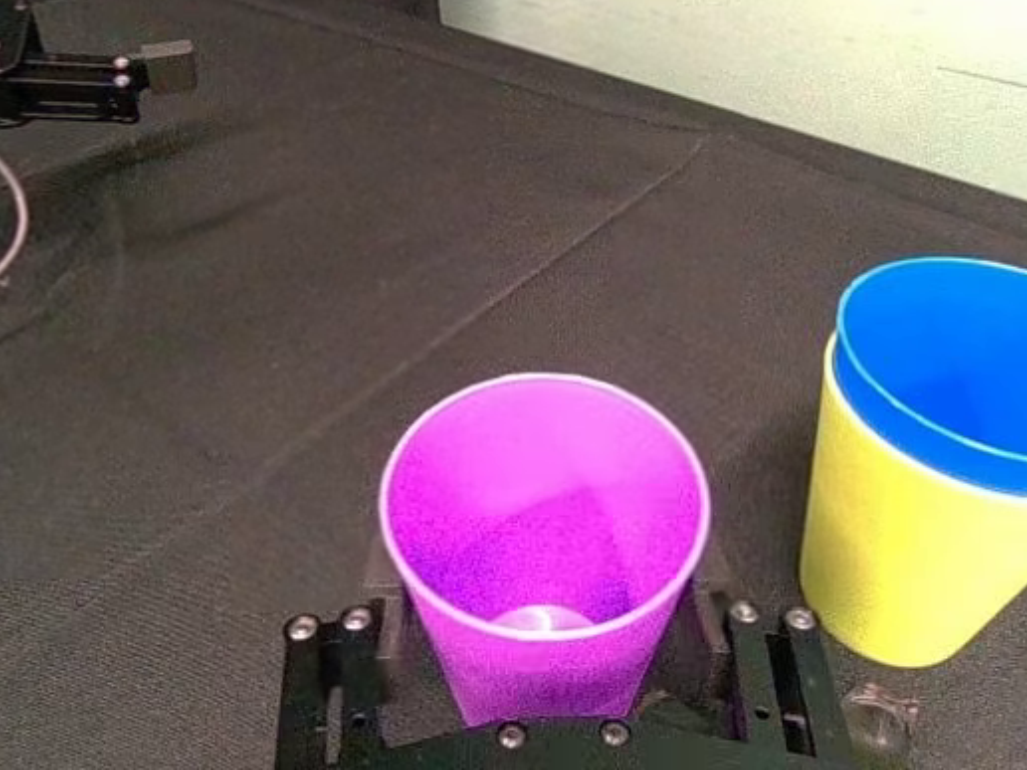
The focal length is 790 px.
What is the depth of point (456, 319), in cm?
32.5
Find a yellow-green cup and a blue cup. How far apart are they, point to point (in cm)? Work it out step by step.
Yellow-green cup: pixel (924, 572), depth ≈ 17.2 cm
Blue cup: pixel (984, 355), depth ≈ 19.3 cm
Gap in the image plane ≈ 5.4 cm
Depth gap = 19.3 − 17.2 = 2.1 cm
Distance = √(gap in the image plane² + depth gap²) = √(5.4² + 2.1²) = 5.8 cm
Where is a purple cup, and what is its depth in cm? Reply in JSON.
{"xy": [546, 554], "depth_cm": 20.7}
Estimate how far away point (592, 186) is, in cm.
40.4
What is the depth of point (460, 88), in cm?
50.6
